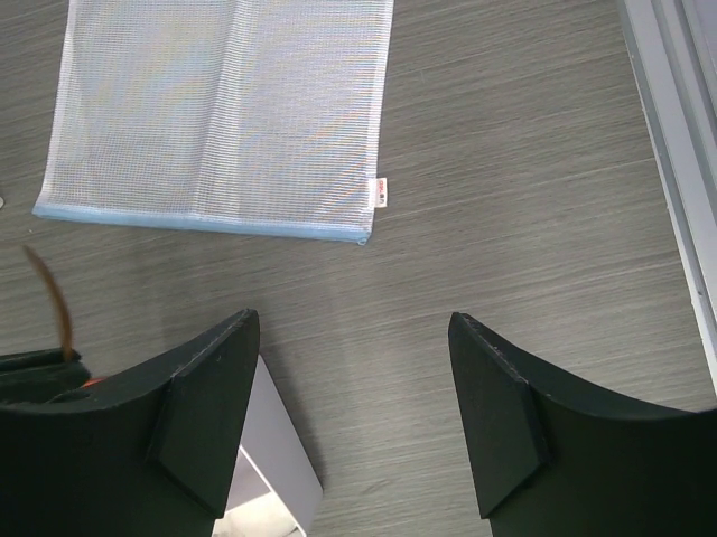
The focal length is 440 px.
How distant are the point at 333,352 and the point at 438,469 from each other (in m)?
0.132

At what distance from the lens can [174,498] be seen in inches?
3.31

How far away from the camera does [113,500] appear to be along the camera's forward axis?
0.067 m

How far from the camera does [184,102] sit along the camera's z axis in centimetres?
41.5

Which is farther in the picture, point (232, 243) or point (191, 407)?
point (232, 243)

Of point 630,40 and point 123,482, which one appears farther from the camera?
point 630,40

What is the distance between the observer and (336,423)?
1.247ft

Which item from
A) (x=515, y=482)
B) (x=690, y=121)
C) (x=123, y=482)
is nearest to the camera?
(x=123, y=482)

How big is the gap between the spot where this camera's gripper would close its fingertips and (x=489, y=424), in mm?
59

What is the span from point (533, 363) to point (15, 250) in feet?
1.643

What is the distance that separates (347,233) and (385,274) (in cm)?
4.9

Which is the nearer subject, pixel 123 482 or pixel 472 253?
pixel 123 482

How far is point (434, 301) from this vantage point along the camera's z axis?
37.8 cm

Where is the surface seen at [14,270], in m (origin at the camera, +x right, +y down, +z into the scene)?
(-0.338, 0.002, 0.424)

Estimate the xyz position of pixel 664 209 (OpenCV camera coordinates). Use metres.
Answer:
(0.254, -0.049, 0.362)

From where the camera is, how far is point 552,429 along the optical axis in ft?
0.235

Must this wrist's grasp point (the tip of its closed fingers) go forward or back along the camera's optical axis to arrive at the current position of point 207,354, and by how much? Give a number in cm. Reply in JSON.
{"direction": "back", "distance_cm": 4.8}

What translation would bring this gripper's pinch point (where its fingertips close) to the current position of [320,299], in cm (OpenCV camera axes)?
(-3.2, 1.0, 24.0)

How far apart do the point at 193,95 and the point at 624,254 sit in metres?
0.412

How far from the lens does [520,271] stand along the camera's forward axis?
1.219ft

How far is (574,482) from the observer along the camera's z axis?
0.217 ft

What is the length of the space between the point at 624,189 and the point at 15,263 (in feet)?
1.859

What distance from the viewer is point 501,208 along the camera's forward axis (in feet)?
1.236

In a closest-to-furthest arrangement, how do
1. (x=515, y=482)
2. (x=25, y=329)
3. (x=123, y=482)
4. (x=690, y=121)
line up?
(x=123, y=482)
(x=515, y=482)
(x=690, y=121)
(x=25, y=329)

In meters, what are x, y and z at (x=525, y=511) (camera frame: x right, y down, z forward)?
(0.032, 0.048, 0.085)

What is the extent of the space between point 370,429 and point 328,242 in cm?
16.6

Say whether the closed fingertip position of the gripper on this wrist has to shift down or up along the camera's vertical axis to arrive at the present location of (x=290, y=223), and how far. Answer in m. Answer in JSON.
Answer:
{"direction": "up", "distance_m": 0.058}
